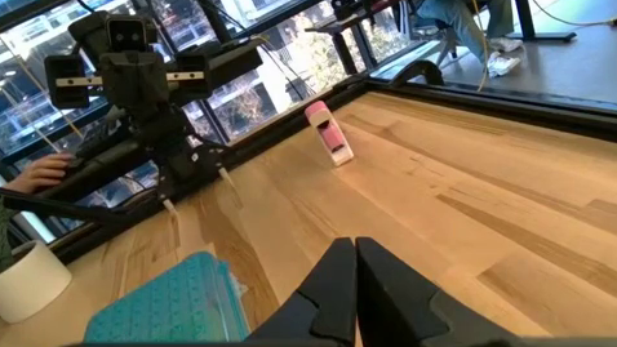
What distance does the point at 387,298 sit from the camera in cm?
7.1

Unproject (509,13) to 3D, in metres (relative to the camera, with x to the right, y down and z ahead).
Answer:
(1.643, -1.309, 3.396)

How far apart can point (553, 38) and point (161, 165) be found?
3.476 m

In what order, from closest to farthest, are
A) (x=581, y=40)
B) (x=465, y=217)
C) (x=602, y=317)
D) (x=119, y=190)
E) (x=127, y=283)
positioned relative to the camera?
(x=602, y=317) < (x=465, y=217) < (x=127, y=283) < (x=119, y=190) < (x=581, y=40)

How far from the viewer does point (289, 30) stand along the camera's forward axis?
3.572 metres

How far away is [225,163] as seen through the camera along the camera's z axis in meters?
0.778

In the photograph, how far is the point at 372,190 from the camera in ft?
1.592

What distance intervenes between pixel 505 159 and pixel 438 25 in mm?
3415

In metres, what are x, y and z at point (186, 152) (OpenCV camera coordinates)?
(-0.215, -0.036, 0.743)

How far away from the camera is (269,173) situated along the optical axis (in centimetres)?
68.3

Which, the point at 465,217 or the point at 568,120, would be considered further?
the point at 568,120

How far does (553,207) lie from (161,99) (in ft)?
1.485

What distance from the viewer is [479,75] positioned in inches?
128.42

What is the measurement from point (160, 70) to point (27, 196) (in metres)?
0.357

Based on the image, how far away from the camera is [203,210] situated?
660mm

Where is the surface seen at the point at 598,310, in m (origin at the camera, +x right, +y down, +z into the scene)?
(0.175, 0.083, 0.244)

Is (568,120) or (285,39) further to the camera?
(285,39)

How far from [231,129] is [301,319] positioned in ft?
11.911

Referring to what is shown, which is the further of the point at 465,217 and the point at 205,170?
the point at 205,170

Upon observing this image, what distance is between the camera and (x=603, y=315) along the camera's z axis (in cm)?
24.0

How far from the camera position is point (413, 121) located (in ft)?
1.979

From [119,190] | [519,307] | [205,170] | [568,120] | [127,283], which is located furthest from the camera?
[119,190]

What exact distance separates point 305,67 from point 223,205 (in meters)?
3.163
